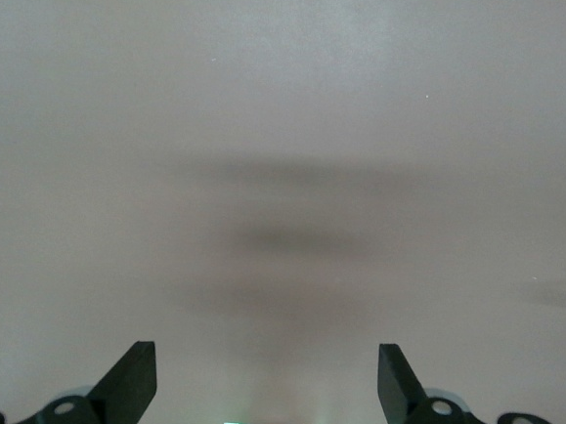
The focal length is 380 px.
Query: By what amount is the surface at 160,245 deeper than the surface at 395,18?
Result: 12.9 centimetres
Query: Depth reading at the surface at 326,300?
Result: 57.4 centimetres
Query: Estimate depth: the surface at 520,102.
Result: 45.7 centimetres
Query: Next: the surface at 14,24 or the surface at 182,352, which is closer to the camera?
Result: the surface at 14,24
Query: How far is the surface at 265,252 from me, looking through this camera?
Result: 55.7 centimetres
